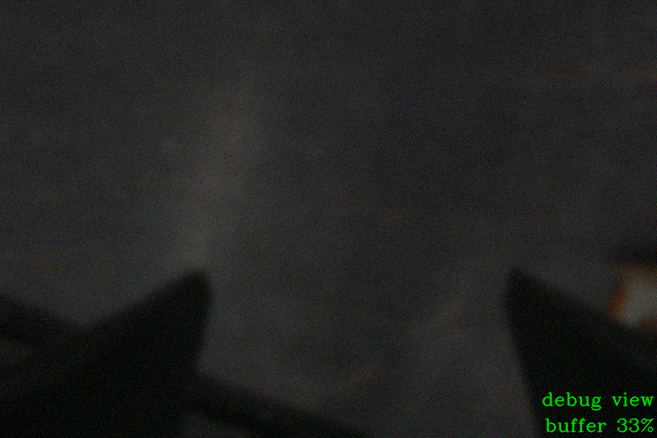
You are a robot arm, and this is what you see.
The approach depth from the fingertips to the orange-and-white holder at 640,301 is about nine centimetres.
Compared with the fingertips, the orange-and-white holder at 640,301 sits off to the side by eighteen centimetres right.
